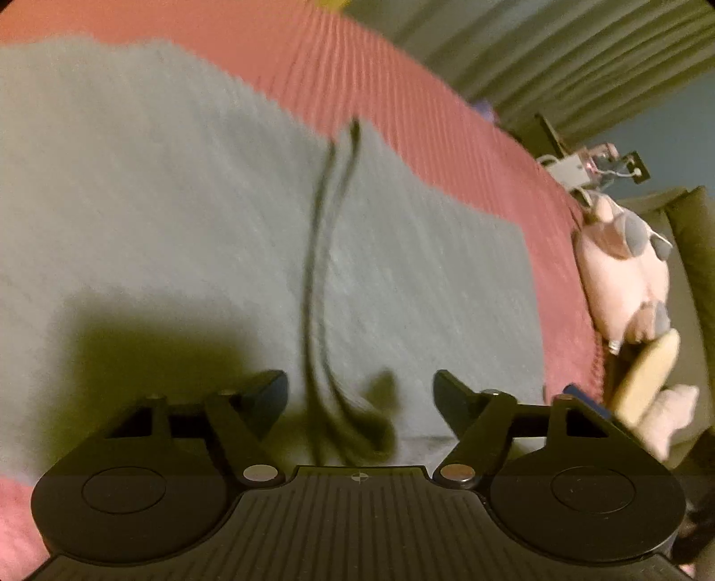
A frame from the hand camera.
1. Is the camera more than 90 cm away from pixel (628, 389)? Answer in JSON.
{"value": false}
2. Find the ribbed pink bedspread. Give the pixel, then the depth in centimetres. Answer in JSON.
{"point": [402, 111], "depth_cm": 35}
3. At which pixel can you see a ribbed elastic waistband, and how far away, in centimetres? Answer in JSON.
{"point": null, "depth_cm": null}
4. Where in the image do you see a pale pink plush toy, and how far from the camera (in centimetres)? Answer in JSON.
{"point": [625, 268], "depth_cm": 52}
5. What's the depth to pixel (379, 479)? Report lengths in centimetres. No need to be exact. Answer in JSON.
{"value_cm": 6}
